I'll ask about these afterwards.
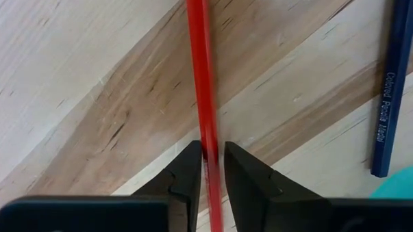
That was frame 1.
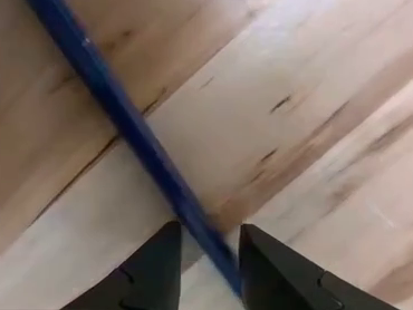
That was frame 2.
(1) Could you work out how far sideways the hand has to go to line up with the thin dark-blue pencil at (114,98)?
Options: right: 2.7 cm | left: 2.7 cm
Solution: left: 2.7 cm
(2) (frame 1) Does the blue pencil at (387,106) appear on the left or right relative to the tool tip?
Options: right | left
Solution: right
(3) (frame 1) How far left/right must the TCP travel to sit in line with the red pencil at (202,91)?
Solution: left: 0.7 cm
